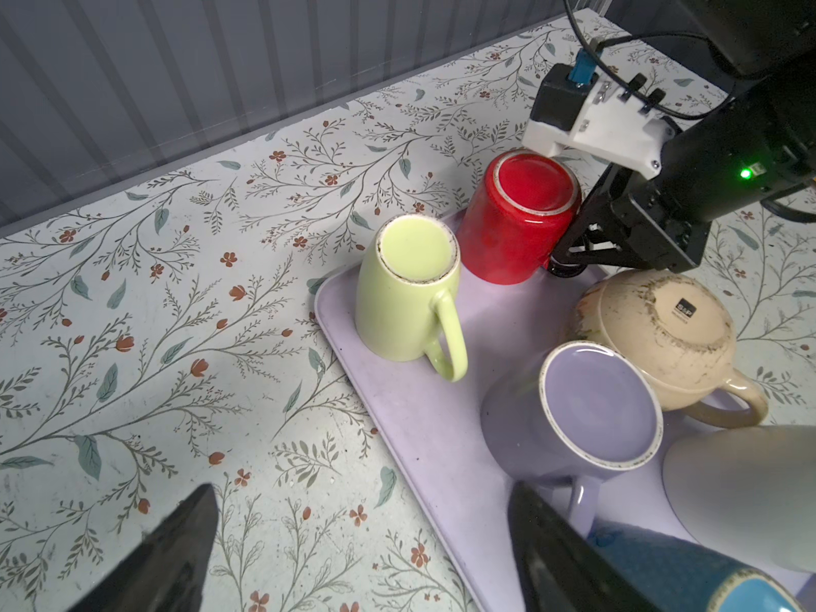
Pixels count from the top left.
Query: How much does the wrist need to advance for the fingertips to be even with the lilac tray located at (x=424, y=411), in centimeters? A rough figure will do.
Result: 16 cm from the fingertips.
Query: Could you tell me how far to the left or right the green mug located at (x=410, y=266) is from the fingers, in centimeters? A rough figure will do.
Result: Roughly 3 cm to the right.
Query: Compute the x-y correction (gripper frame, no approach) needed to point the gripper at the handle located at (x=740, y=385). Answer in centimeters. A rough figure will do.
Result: To center the handle located at (x=740, y=385) on the tool axis, the gripper moves 26 cm to the right and 6 cm down.
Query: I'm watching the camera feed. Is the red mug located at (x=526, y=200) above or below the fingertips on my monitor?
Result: In the photo, the red mug located at (x=526, y=200) is above the fingertips.
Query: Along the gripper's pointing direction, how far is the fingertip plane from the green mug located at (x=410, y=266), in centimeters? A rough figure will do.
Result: 15 cm in the pointing direction.
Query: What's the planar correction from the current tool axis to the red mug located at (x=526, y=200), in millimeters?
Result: The sideways and vertical offset from the gripper's axis to the red mug located at (x=526, y=200) is 137 mm to the right and 34 mm up.
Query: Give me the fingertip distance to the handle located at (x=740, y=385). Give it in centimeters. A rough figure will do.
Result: Approximately 30 cm.
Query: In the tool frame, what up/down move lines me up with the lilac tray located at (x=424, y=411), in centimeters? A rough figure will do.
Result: For the arm to point straight at the lilac tray located at (x=424, y=411), its up/down shift in the gripper's frame is 12 cm down.
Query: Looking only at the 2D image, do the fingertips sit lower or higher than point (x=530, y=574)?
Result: The fingertips are higher in the 2D image.
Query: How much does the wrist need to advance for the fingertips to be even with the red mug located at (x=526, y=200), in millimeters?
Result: Still 224 mm.
